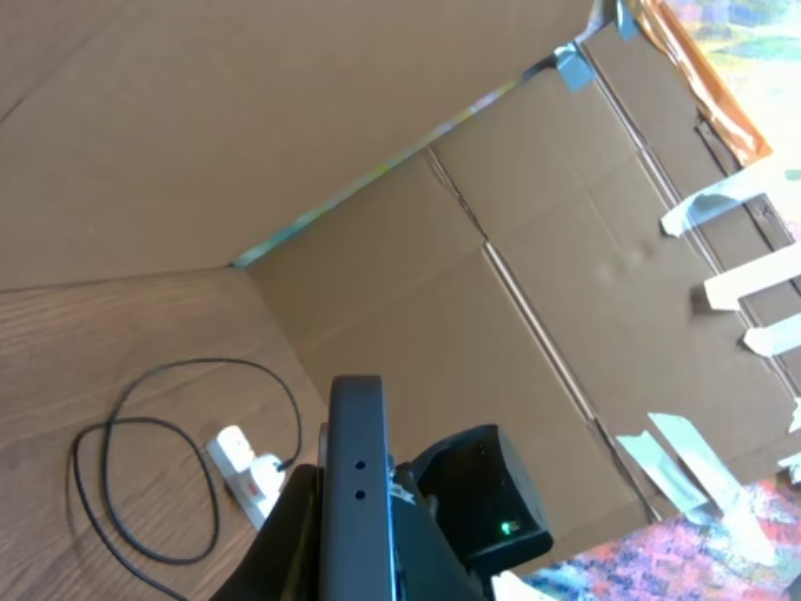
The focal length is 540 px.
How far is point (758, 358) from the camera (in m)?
0.902
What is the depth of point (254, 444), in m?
0.828
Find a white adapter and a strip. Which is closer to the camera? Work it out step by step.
White adapter: at (251, 473), depth ≈ 70.4 cm
Strip: at (755, 548), depth ≈ 94.2 cm
Comparison: 70.4 < 94.2
Closer to the camera: white adapter
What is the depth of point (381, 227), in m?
1.051
